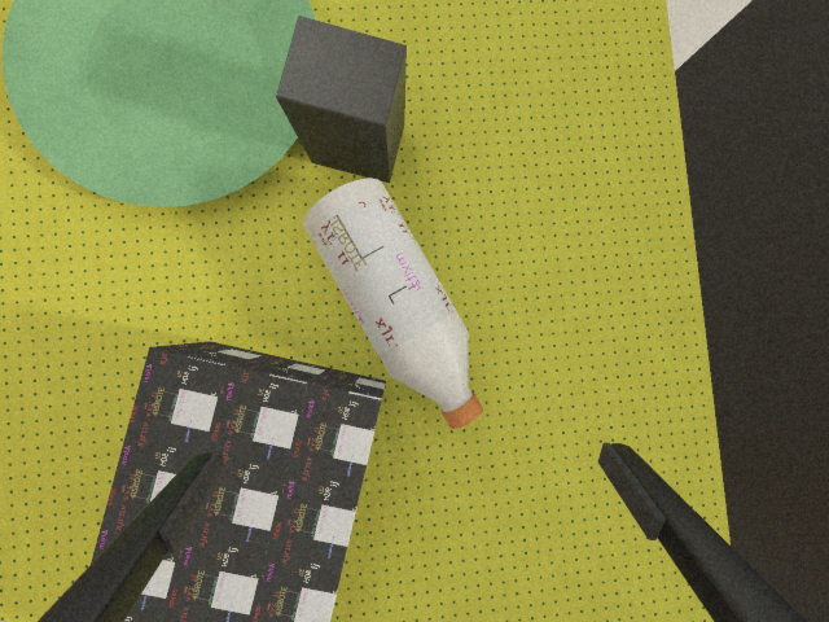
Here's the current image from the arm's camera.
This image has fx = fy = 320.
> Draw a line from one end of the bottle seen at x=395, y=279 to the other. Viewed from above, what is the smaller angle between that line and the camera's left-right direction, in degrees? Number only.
60
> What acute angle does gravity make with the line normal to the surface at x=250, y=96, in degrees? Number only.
2
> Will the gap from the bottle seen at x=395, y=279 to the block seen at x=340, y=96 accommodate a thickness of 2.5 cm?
no
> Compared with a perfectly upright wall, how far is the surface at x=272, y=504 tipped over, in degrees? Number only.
90
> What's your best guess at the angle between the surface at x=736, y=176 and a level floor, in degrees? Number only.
90
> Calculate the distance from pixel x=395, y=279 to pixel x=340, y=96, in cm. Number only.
12.0
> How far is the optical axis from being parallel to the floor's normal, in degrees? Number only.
3
